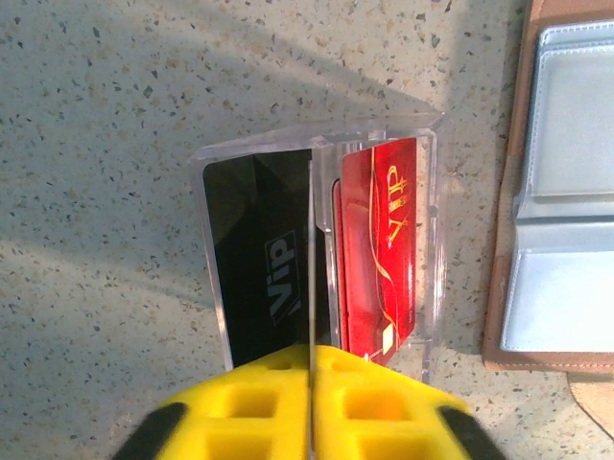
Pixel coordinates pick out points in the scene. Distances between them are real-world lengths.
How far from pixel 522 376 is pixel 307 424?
0.166 m

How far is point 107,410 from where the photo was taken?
208 millimetres

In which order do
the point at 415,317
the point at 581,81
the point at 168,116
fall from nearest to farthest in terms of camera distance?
the point at 581,81
the point at 168,116
the point at 415,317

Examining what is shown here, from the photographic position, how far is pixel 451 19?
135 mm

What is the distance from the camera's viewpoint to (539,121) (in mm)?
136

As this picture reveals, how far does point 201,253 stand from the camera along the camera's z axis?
0.564 ft

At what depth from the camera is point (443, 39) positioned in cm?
13.7

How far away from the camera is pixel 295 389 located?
0.068 m

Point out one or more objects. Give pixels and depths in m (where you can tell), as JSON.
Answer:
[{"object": "clear acrylic box", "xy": [427, 134]}, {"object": "red credit card", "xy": [379, 248], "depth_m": 0.127}]

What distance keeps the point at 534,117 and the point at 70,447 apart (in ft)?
0.961

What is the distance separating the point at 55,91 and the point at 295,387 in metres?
0.157

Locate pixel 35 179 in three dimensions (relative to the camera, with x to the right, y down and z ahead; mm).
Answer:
(-121, -22, 165)

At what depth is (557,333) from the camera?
0.163 meters

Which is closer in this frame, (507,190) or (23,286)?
(507,190)

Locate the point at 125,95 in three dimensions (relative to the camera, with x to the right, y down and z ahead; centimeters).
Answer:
(-7.4, -5.5, 15.1)

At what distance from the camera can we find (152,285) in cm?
17.9

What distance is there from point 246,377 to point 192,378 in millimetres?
142

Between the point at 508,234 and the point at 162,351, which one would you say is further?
the point at 162,351
